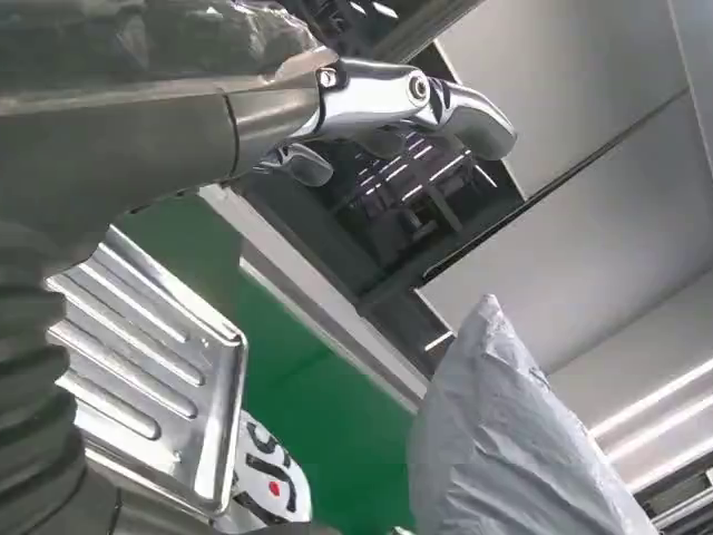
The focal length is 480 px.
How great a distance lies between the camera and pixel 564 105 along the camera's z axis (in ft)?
8.450

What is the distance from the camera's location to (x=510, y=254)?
2.946m

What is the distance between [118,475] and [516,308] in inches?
118.12

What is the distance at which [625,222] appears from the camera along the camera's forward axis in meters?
2.859

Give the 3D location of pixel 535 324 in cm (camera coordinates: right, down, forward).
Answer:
(120.7, 38.8, 314.1)

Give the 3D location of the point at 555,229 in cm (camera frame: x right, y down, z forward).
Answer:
(123.3, -23.9, 287.9)

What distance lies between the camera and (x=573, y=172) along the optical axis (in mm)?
2726

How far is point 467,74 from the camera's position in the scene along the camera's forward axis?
98.72 inches

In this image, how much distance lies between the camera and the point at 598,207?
2.821 metres

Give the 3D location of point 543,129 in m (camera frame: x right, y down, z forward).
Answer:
(1.056, -0.780, 2.630)

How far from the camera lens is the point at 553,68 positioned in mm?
2491

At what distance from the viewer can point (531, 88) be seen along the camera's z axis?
2.536 m

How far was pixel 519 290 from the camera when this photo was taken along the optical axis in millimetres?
3038
